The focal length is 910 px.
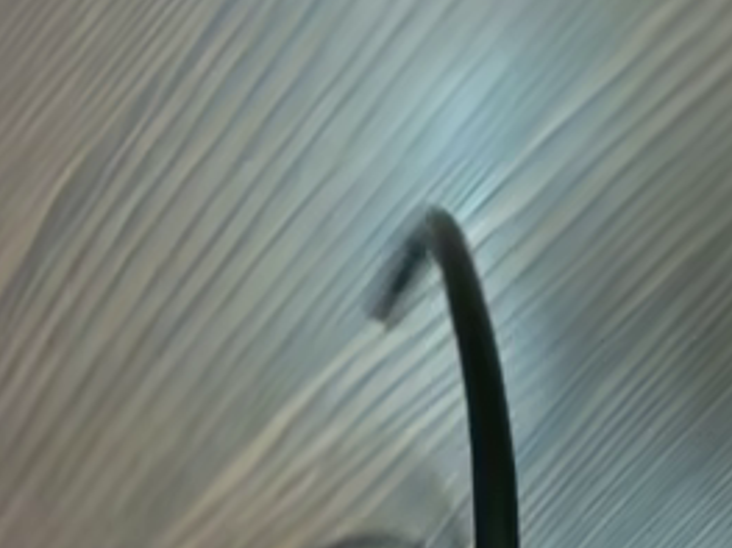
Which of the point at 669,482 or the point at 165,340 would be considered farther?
the point at 165,340

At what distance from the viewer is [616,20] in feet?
1.027

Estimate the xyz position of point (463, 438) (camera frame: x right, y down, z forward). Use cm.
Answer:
(3.8, 6.2, 34.0)

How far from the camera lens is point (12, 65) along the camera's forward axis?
0.368 metres

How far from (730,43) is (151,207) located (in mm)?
222

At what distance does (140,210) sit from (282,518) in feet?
0.428

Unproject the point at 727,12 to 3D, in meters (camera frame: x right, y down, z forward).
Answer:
(0.127, -0.092, 0.303)

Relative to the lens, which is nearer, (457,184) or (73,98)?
(457,184)

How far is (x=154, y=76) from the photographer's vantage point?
355 mm

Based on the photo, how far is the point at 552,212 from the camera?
324 millimetres

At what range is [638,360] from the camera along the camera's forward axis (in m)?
0.320

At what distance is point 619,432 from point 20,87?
0.857 ft

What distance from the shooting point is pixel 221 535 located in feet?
1.196

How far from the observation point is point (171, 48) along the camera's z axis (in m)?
0.353

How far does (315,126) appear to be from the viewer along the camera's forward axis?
34.2cm

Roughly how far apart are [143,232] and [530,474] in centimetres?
17.3

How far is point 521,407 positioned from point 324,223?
101 millimetres

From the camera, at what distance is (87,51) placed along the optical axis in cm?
36.1

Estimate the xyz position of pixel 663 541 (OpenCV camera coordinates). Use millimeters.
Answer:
(112, 100, 323)

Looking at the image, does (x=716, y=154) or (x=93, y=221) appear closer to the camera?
(x=716, y=154)

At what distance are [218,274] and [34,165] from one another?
3.25 inches
